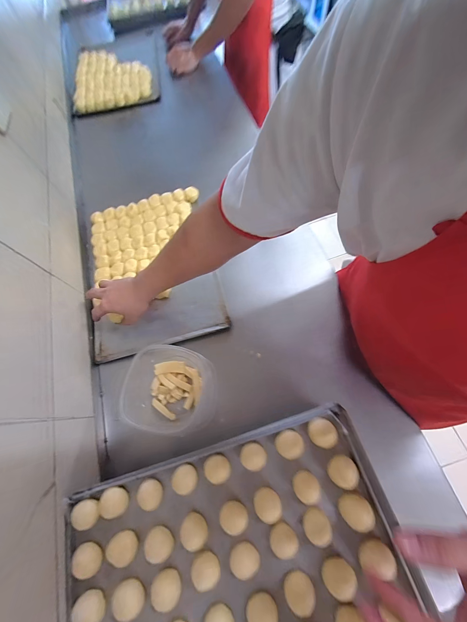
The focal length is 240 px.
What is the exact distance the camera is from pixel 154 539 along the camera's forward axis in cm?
34.4

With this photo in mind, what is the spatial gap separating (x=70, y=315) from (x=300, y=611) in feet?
2.08

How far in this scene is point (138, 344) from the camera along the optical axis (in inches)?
22.83

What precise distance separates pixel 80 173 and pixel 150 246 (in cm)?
47.1

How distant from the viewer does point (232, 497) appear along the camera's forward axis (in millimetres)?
364

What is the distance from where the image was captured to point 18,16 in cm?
81.1

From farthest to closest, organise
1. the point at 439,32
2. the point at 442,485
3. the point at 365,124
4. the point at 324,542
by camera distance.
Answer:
the point at 442,485 → the point at 324,542 → the point at 365,124 → the point at 439,32

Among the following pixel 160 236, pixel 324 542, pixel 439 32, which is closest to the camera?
pixel 439 32

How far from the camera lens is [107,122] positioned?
93.4 centimetres

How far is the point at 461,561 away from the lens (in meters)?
0.17

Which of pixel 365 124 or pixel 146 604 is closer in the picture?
pixel 365 124

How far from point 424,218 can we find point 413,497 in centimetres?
50.0

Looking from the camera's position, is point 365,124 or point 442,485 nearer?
point 365,124

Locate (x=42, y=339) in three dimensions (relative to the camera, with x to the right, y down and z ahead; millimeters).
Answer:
(-380, 56, 484)

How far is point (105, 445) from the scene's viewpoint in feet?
1.67

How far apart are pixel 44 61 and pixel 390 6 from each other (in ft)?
4.37

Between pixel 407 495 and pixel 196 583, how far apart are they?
0.37 meters

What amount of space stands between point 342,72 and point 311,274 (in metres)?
0.48

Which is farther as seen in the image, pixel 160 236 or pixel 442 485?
pixel 160 236

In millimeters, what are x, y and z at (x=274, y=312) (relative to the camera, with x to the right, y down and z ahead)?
(99, 3, 581)

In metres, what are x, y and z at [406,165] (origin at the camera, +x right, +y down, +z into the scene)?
(0.115, -0.097, 0.162)

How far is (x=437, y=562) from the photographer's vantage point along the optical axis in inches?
6.91

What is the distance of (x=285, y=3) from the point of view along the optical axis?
0.89m
